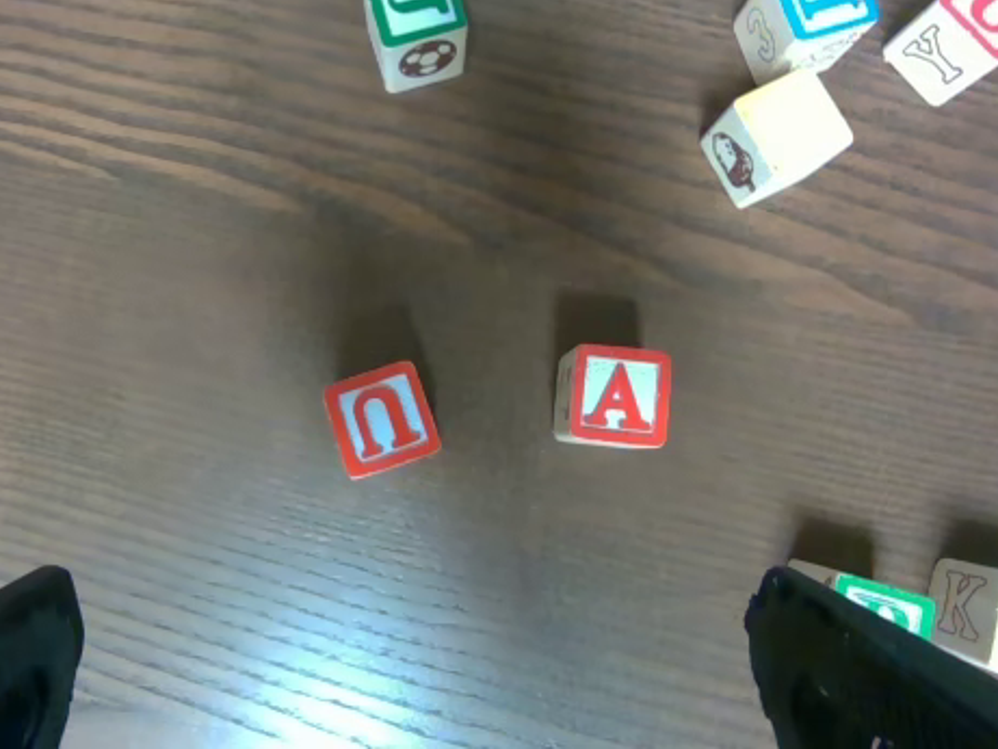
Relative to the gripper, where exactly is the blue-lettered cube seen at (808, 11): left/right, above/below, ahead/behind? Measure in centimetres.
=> right by 13.4 cm / up by 7.4 cm / forward by 19.0 cm
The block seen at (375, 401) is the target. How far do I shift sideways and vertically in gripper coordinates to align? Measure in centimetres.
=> left by 0.9 cm / down by 3.5 cm
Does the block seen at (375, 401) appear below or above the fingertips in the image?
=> above
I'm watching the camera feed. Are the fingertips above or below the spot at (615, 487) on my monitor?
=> below
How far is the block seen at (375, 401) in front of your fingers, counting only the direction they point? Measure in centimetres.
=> 12.0 cm
